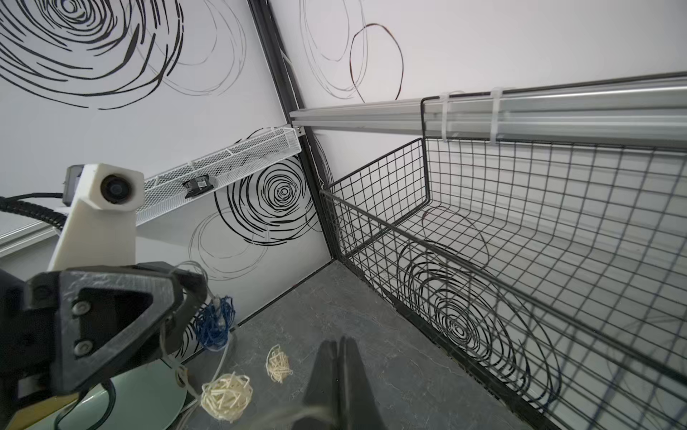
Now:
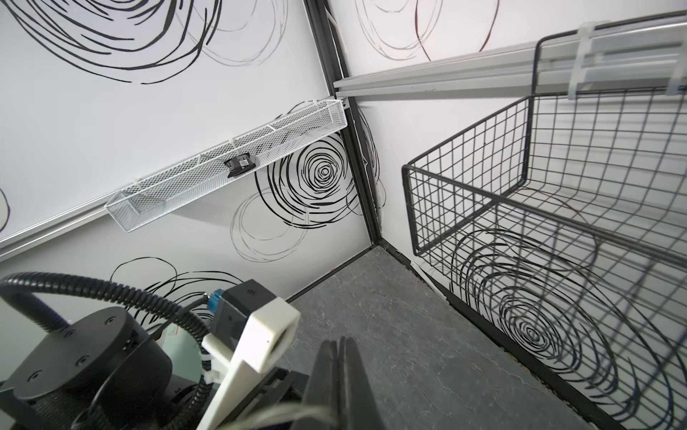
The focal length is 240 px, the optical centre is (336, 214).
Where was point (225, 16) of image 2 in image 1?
[185, 52]
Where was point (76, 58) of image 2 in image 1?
[30, 84]
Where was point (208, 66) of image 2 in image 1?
[167, 95]
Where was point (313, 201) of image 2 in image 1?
[274, 219]
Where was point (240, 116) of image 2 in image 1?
[200, 141]
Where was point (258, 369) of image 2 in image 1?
moved
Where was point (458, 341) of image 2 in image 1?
[401, 341]
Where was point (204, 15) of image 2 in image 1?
[165, 50]
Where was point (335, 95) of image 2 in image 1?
[291, 123]
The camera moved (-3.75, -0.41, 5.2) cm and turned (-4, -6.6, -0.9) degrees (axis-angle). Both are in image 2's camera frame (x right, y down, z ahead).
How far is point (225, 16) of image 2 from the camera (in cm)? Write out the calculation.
Same point in image 1: (185, 52)
Lens distortion: small, but non-square pixels can throw off triangulation
Depth by eye ≈ 44.8 cm
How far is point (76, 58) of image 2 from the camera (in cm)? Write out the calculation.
Same point in image 1: (30, 84)
Lens distortion: small, but non-square pixels can throw off triangulation
Depth by eye ≈ 38.6 cm
